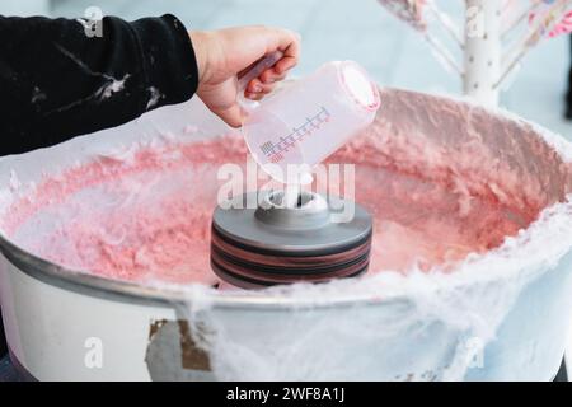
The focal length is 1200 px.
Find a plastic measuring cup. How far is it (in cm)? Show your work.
Position in the image: (309, 117)
Edge pixels: (252, 154), (369, 79)
Apparent size = √((369 − 252)² + (154 − 79)²) = 139 px
Real size ≈ 13.4 cm
Distance from the camera = focal length × real size ÷ apparent size = 1200 × 13.4 ÷ 139 = 115.7 cm
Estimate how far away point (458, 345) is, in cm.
97.8
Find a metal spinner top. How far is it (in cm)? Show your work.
Position in the image: (289, 239)
Edge pixels: (211, 242), (370, 237)
Apparent size = √((370 − 211)² + (242 − 237)²) = 159 px
Real size ≈ 15.5 cm
Distance from the camera = focal length × real size ÷ apparent size = 1200 × 15.5 ÷ 159 = 117.0 cm
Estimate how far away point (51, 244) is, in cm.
133.2
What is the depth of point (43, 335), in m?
1.02
